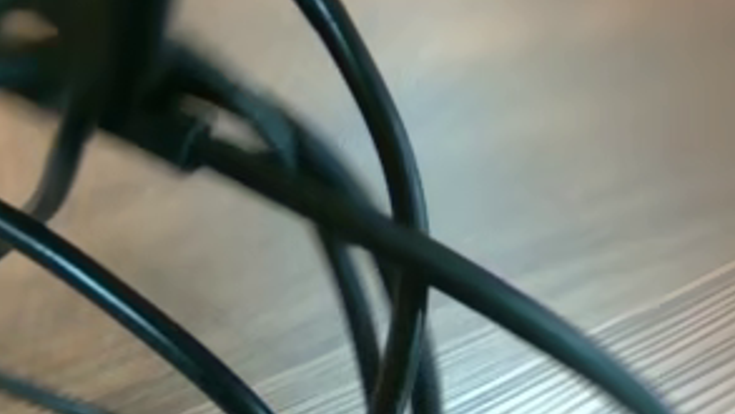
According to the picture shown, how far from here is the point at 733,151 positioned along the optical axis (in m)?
0.395

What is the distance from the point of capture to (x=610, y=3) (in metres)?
0.340

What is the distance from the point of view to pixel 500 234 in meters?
0.310

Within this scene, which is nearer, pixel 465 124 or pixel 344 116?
pixel 344 116

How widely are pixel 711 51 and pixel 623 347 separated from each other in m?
0.141

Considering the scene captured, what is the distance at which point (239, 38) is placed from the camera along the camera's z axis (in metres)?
0.247

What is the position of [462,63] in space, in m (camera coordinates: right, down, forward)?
(0.034, -0.050, 0.297)

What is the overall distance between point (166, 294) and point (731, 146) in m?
0.285

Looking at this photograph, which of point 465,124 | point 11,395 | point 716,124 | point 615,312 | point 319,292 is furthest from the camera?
point 716,124

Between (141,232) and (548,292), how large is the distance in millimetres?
169

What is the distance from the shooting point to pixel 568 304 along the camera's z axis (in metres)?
0.334

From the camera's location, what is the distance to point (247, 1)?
248 mm

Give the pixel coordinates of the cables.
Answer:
[354,304]

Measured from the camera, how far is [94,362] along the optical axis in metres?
0.224

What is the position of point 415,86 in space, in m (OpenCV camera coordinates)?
(0.016, -0.041, 0.285)

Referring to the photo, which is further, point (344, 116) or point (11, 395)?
point (344, 116)

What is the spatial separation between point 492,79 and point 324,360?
0.395 ft

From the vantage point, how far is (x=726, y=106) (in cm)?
39.0
